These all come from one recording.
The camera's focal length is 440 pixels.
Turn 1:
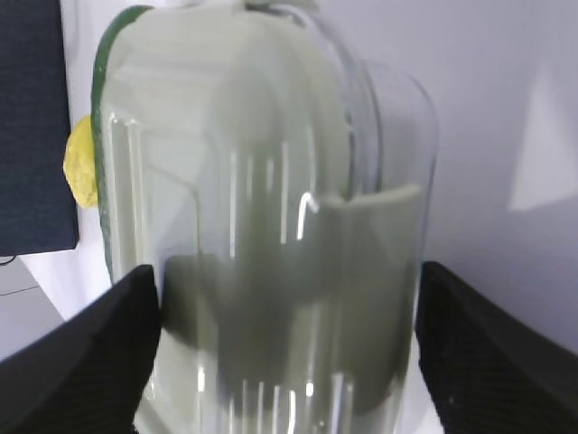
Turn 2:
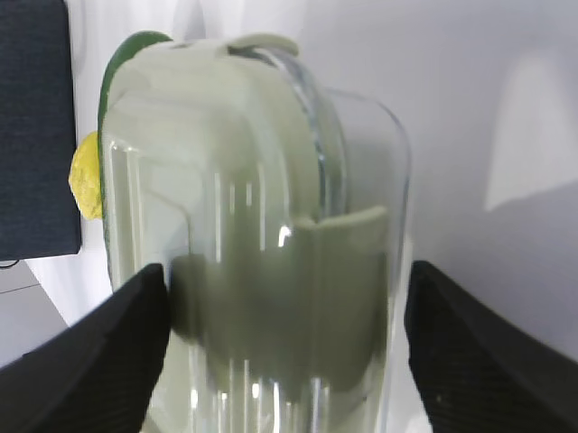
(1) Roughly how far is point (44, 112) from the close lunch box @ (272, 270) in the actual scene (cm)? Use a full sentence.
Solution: Point (44, 112) and the close lunch box @ (272, 270) sit about 37.0 cm from each other.
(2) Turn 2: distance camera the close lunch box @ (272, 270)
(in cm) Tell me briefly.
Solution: The depth at the close lunch box @ (272, 270) is 8.6 cm.
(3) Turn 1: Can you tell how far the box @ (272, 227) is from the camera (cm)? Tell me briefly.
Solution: The camera is separated from the box @ (272, 227) by 8.9 cm.
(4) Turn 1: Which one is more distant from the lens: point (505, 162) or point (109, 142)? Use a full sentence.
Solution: Between point (505, 162) and point (109, 142), the object deeper in the scene is point (109, 142).
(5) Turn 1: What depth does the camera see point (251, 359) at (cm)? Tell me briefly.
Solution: Along the camera's viewing axis, point (251, 359) is 9.8 cm out.
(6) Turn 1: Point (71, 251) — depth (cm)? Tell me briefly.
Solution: From the lens, point (71, 251) is about 48.5 cm away.
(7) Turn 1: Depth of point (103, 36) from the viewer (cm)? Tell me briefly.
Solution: The camera is separated from point (103, 36) by 29.4 cm.
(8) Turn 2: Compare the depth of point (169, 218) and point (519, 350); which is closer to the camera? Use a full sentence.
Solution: Comparing point (169, 218) with point (519, 350), the nearer to the camera is point (519, 350).
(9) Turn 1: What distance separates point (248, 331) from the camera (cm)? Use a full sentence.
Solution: The estimated depth of point (248, 331) from the camera is 9.7 cm.
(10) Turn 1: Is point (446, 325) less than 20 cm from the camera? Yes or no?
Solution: yes
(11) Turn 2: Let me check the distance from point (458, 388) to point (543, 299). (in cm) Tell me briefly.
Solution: distance from point (458, 388) to point (543, 299) is roughly 3.0 cm
